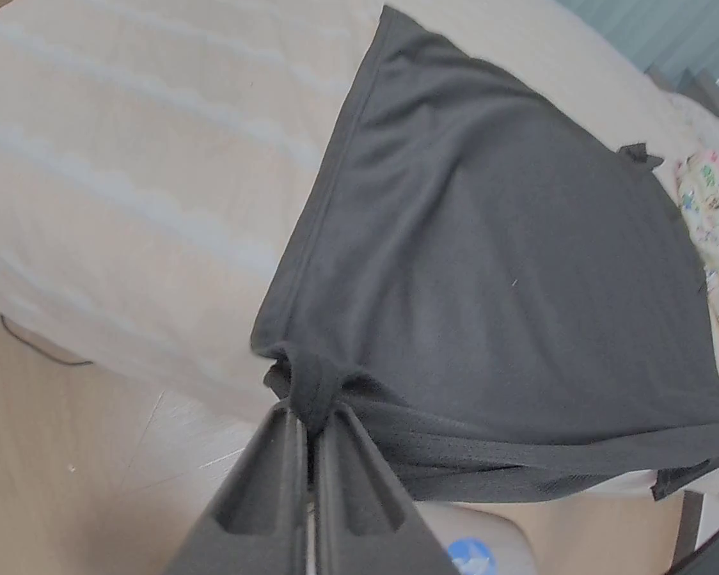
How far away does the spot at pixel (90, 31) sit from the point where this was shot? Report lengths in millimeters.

152 mm.

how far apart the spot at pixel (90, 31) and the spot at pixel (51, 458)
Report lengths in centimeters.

59.1 cm.

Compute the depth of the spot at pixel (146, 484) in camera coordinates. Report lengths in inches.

16.6 in.

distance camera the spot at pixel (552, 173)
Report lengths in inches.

10.0 in.

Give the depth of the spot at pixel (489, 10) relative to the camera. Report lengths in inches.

17.7 in.

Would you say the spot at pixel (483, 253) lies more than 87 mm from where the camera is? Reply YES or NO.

YES.

